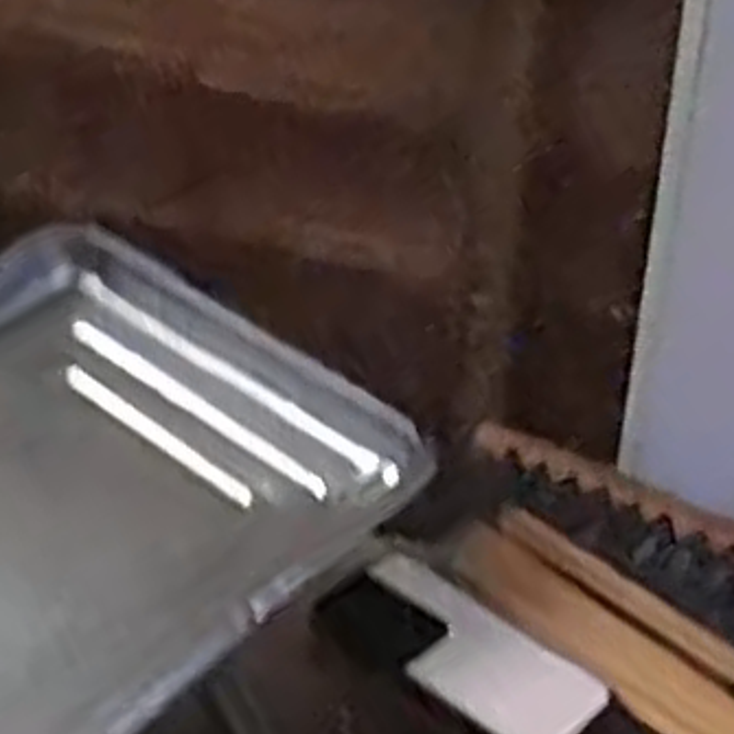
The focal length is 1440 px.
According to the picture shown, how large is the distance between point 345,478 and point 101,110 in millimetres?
374

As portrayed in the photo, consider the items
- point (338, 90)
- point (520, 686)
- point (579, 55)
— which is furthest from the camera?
point (338, 90)

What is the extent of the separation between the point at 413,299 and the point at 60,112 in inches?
11.55

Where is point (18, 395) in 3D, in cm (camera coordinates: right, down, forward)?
(-21.6, 1.8, 91.0)

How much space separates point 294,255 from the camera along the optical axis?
1088 mm

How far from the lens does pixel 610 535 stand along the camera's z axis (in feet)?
2.936

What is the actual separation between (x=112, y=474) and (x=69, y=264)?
0.167 m

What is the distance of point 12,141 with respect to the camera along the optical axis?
1085 mm

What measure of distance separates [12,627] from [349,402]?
0.741ft

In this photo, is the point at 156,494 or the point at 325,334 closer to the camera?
the point at 156,494

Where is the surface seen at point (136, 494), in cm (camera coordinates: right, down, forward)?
(-13.3, 7.4, 84.8)

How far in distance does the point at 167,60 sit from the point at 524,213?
0.923 feet

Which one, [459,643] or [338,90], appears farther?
[338,90]

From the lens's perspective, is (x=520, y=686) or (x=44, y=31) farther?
(x=44, y=31)

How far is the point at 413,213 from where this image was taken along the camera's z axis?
1036 mm

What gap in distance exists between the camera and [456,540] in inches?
34.63

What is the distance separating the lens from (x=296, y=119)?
1.040 m

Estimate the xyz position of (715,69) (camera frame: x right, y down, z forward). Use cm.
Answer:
(26.5, -22.7, 108.1)

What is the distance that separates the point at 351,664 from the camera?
0.855 metres

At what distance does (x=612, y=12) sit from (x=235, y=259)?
364mm

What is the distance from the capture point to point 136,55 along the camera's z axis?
104.8 cm

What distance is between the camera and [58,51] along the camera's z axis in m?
1.056

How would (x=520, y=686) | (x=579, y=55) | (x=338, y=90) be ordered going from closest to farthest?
1. (x=520, y=686)
2. (x=579, y=55)
3. (x=338, y=90)
